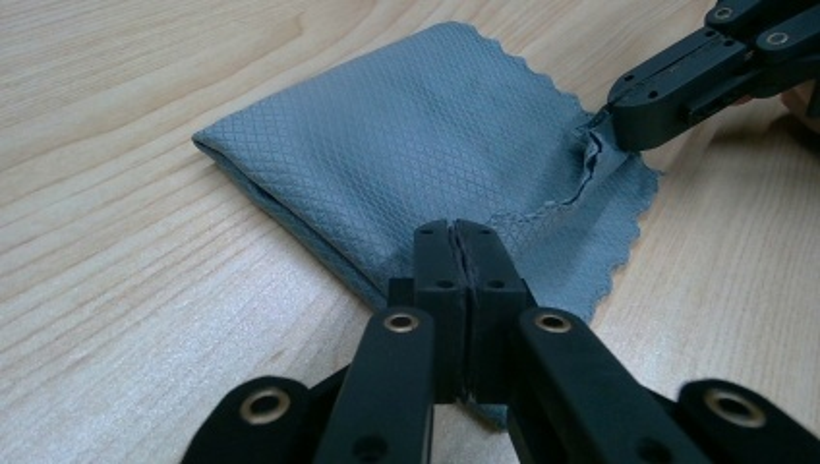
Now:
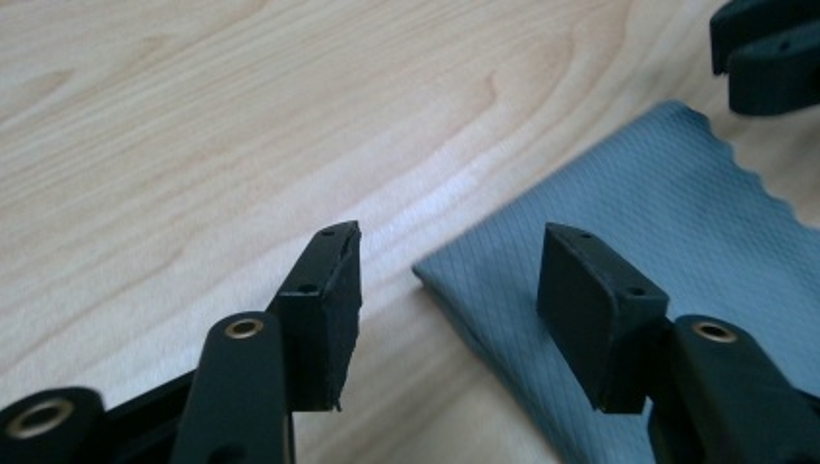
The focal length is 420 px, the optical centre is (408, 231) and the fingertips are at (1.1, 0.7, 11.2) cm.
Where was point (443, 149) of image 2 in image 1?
[248, 68]
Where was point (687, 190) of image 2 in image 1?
[462, 69]
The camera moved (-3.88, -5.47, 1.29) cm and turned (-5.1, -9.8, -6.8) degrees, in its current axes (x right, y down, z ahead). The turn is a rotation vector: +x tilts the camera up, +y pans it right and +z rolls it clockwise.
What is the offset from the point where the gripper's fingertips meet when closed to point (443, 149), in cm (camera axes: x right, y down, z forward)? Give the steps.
Same point in image 1: (248, 68)
Lens distortion: small
Corrected for the turn = (248, 68) rotated by (5.1, 9.8, 6.8) degrees = (343, 18)
Parallax in y = 18 - 149 = -131 px
Pixels from centre = 18 - 231 = -213 px
Depth = (focal length * move down - pixels from centre * move ahead) / parallax = (420 * (-5.47) - (-213) * 1.29) / (-131) = (-2297.4 - (-274.77)) / (-131) = -2022.63 / (-131) = 15.4 cm
Right of the camera = (x - centre x) * depth / focal length = (443 - 408) * 15.4 / 420 = 1.3 cm
Down from the camera = (y - centre y) * depth / focal length = (149 - 231) * 15.4 / 420 = -3.0 cm
From the fingertips = (right, down, depth) - fingertips = (1.3, -3.0, 15.4) - (1.1, 0.7, 11.2) = (0.2, -3.7, 4.2) cm
Between the fingers? no
